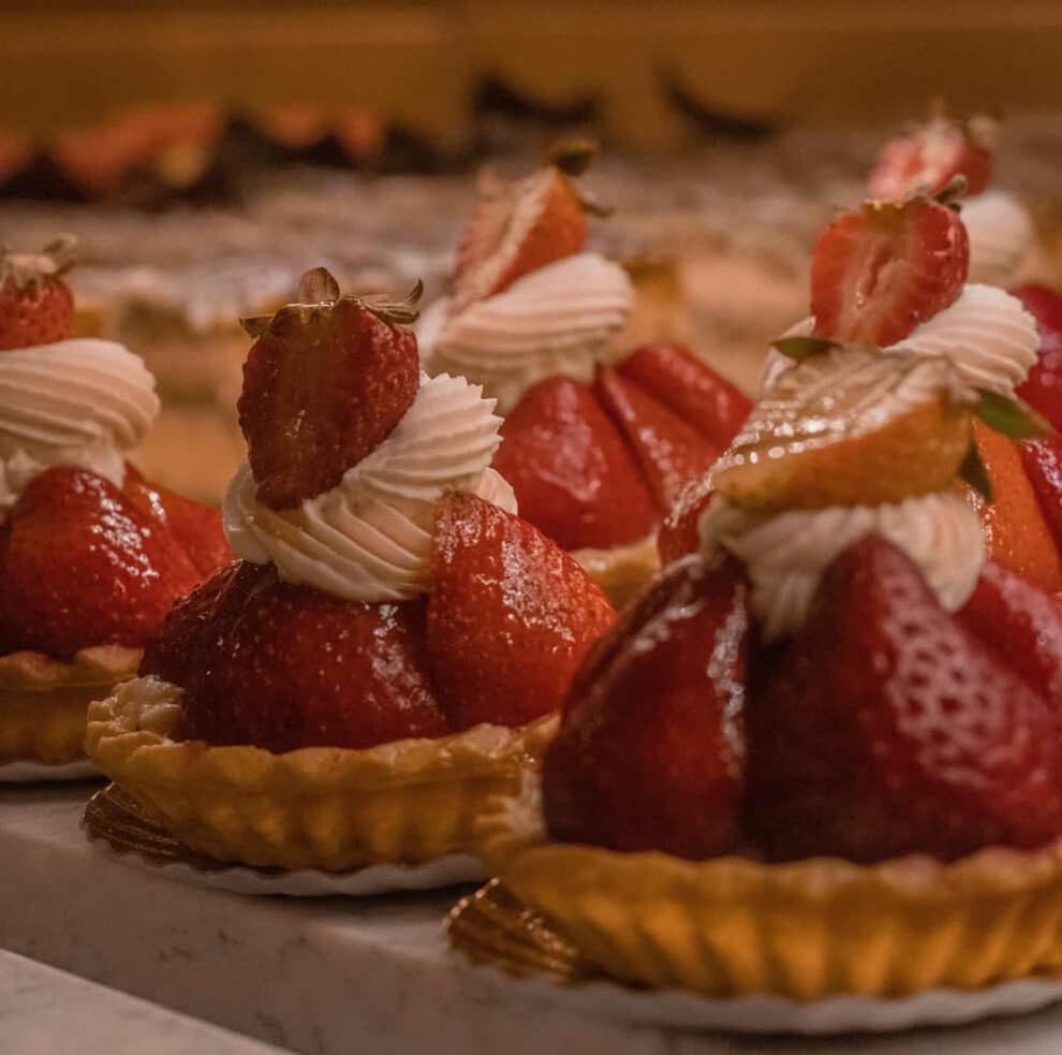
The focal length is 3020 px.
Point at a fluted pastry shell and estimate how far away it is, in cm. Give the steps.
Pixel: (308, 788)
Edge pixels: (89, 756), (511, 791)
Size in pixels = √((511 - 89)² + (791 - 756)²) = 423 px
True size ≈ 7.9 cm
Depth = focal length · true size / size in pixels = 3020 · 7.9 / 423 = 56.4 cm
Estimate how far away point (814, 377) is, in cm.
52.0
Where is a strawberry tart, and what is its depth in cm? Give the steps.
Pixel: (354, 616)
Edge pixels: (294, 865), (418, 294)
Size in pixels = √((418 - 294)² + (865 - 294)²) = 584 px
True size ≈ 11.0 cm
Depth = focal length · true size / size in pixels = 3020 · 11.0 / 584 = 56.9 cm
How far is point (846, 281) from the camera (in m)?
0.601
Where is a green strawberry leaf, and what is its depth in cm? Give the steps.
Pixel: (1012, 416)
Edge pixels: (979, 401), (1049, 434)
Size in pixels = √((1049 - 979)² + (434 - 401)²) = 77 px
True size ≈ 1.3 cm
Depth = focal length · true size / size in pixels = 3020 · 1.3 / 77 = 51.0 cm
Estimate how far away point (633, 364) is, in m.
0.760
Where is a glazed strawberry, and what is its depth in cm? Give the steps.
Pixel: (658, 724)
Edge pixels: (619, 849), (707, 563)
Size in pixels = √((707 - 619)² + (849 - 563)²) = 299 px
True size ≈ 4.9 cm
Depth = focal length · true size / size in pixels = 3020 · 4.9 / 299 = 49.5 cm
